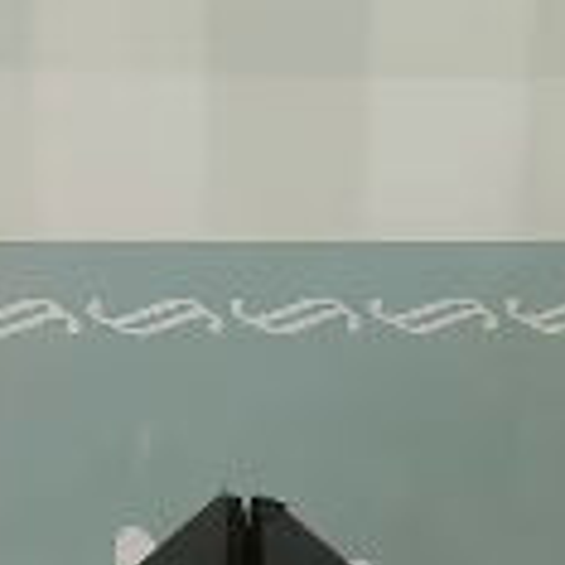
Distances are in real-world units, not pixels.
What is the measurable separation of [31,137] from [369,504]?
12.7cm

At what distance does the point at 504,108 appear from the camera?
0.951ft

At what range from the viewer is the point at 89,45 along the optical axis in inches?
10.96

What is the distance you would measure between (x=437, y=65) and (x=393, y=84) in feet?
0.04

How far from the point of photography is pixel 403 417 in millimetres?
300

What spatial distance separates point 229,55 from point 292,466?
104 mm

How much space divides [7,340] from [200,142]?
68 mm

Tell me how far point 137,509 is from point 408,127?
11.8 centimetres

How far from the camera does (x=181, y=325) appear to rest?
0.29 meters

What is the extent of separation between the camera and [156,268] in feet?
0.94

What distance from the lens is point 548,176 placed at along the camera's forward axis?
0.29 m

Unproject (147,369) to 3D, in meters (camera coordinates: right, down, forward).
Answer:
(-0.034, 0.022, 0.292)

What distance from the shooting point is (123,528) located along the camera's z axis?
0.30 m

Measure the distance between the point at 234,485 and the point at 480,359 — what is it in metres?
0.07

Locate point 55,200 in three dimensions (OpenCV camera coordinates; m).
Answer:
(-0.055, -0.020, 0.283)

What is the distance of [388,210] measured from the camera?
0.29 metres

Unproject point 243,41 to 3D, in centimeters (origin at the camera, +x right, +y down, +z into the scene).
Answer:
(-0.9, -5.8, 28.1)

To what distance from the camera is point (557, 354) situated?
30.1 centimetres
